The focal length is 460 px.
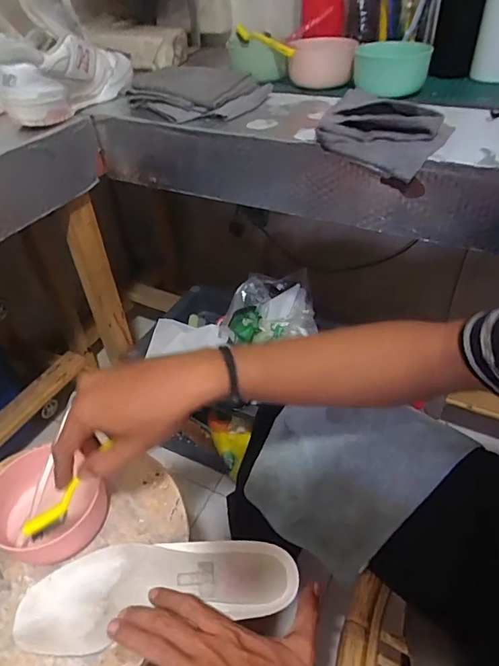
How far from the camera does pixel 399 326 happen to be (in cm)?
41.2

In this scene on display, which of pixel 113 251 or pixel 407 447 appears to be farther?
pixel 113 251

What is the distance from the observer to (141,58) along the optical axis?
89.5cm

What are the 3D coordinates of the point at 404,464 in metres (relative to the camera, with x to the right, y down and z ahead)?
(0.168, 0.143, 0.503)

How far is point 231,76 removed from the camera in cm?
71.4

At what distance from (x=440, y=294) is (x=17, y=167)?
3.264 feet

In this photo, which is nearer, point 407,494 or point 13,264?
point 407,494

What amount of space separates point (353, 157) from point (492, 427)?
1.174 ft

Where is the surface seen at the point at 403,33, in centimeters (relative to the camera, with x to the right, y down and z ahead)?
(22.2, -43.2, 66.9)

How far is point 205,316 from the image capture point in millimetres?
1140

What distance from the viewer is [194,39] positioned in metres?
1.066

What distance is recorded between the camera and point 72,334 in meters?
1.244

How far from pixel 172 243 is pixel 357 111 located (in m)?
0.842

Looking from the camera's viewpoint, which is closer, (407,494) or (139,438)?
(139,438)

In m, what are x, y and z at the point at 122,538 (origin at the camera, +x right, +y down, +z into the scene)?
(-0.130, 0.211, 0.475)

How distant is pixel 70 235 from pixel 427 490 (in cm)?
66.3

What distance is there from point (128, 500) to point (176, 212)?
87.1 cm

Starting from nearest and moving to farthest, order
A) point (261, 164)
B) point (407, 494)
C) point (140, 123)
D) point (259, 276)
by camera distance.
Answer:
point (407, 494), point (261, 164), point (140, 123), point (259, 276)

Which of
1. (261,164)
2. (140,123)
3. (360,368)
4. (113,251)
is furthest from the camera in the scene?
(113,251)

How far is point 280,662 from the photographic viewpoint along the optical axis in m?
0.366

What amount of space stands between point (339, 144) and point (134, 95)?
0.350m

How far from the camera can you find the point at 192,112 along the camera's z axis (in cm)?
65.6

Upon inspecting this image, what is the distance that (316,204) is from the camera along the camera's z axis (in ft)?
1.980
